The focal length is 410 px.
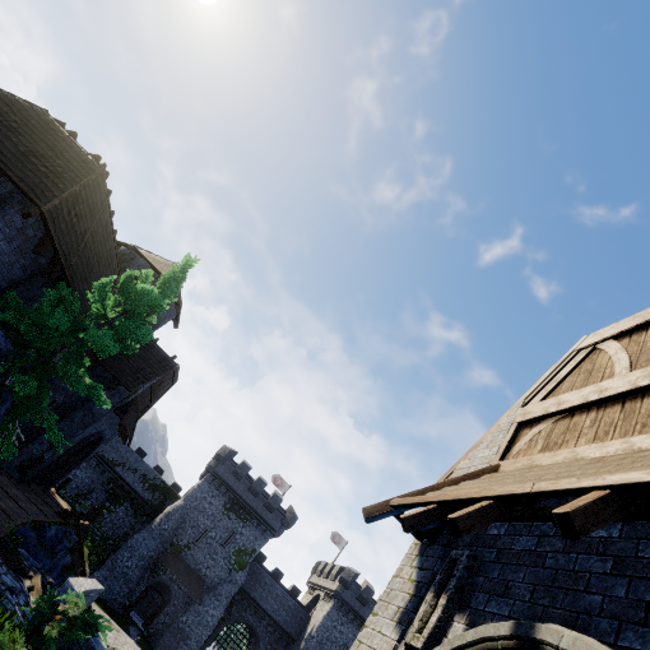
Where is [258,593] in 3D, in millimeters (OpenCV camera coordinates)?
(-7192, 29754, 44454)

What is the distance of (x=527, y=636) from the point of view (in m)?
3.10

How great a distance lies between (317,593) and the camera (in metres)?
48.6

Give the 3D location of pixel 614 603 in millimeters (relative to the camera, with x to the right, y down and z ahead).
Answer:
(2333, 2240, 3009)

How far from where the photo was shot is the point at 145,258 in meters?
25.9

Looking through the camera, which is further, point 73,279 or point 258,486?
point 258,486

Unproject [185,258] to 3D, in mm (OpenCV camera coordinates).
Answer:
(-5315, -2532, 16402)

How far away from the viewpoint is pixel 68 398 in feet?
70.2

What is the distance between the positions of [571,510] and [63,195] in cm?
1487

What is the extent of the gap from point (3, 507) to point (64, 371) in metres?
4.93

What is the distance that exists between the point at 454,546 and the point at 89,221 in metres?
16.1

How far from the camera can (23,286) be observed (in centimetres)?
1442

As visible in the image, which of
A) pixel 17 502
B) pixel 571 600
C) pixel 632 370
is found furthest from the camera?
pixel 17 502

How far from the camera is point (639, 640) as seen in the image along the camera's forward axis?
267cm

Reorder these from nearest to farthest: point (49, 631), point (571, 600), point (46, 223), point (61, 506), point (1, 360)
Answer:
point (571, 600)
point (49, 631)
point (1, 360)
point (46, 223)
point (61, 506)

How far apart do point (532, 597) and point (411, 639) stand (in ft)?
5.02

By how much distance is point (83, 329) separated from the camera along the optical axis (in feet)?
47.4

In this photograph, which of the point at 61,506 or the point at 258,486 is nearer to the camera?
the point at 61,506

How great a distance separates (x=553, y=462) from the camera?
16.2 ft

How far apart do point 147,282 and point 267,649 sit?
45.3 meters

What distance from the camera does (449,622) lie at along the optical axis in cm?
425

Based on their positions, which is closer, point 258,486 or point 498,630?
point 498,630

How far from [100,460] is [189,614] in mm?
18235
